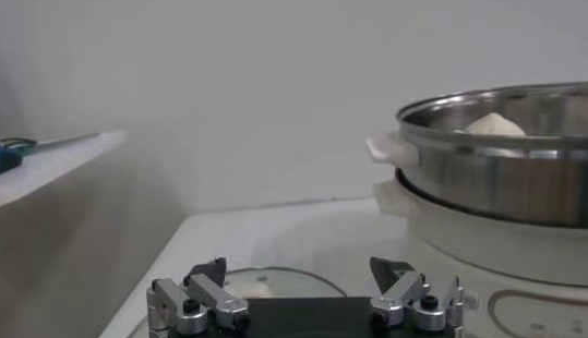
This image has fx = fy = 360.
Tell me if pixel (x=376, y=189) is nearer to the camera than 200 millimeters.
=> No
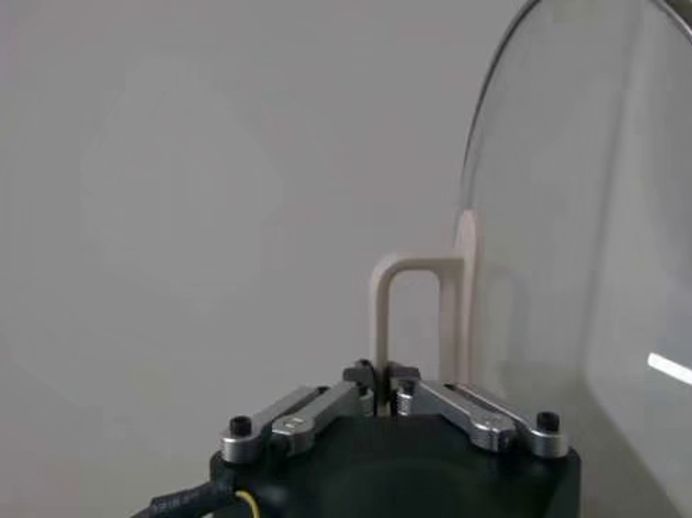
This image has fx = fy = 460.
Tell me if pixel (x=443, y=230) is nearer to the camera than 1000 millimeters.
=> Yes
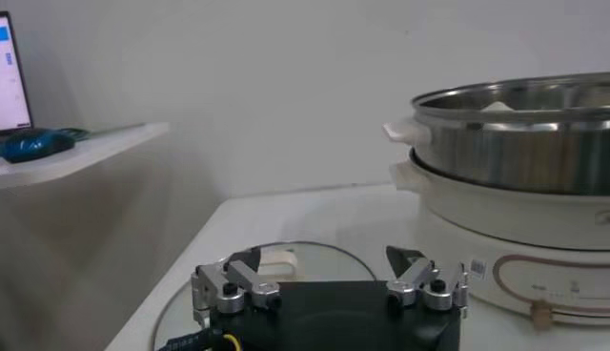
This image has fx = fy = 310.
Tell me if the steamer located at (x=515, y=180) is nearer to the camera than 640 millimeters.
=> Yes
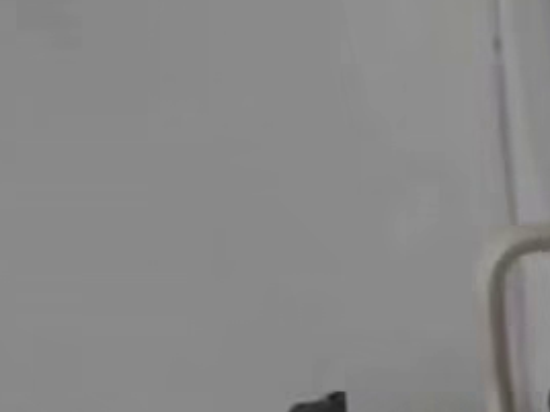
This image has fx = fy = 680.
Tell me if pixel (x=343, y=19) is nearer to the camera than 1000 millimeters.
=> Yes
